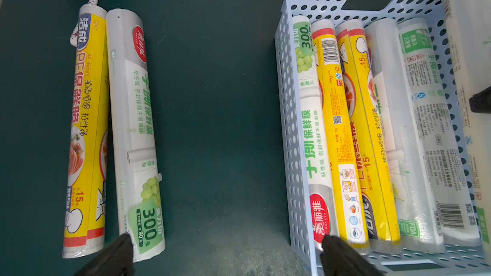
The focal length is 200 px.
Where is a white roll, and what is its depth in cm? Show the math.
Position in the image: (416, 203)
Opposite edges: (381, 19), (425, 251)
Apparent size = sqrt((425 - 381)^2 + (251 - 19)^2) = 236 px
Actual size ≈ 29.4 cm
Distance from the camera = focal length * actual size / apparent size = 200 * 29.4 / 236 = 24.9 cm
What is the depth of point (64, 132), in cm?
27.2
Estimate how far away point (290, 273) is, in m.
0.257
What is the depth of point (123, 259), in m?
0.085
